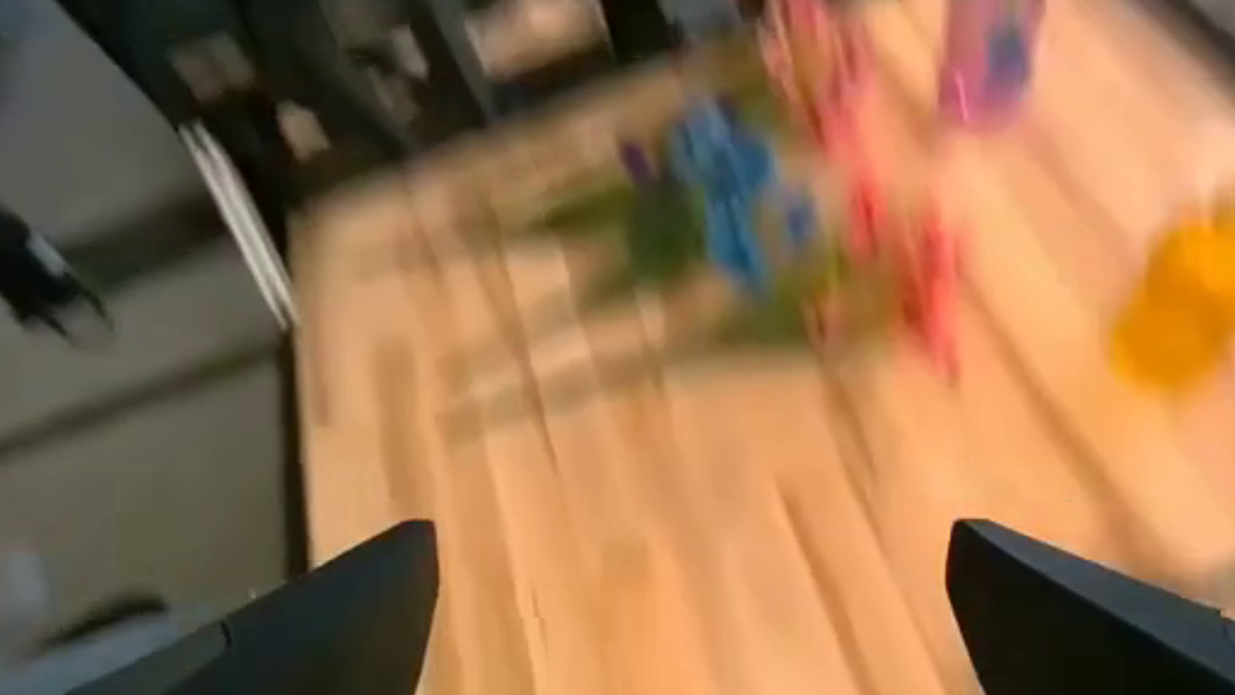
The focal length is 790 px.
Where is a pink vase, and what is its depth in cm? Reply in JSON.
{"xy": [1004, 51], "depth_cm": 53.6}
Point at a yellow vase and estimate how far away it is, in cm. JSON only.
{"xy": [1216, 278], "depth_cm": 38.6}
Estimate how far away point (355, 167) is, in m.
0.715
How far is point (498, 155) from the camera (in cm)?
68.9
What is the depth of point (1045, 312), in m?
0.497
